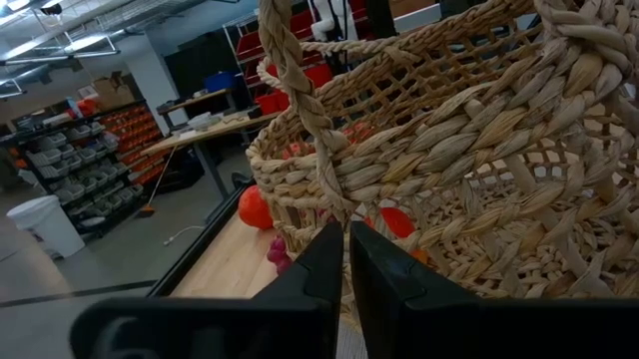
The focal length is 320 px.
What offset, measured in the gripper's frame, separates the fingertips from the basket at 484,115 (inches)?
Right 1.7 inches, then up 1.6 inches, then forward 0.5 inches
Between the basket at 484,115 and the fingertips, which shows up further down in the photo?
The fingertips
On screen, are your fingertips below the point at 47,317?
No
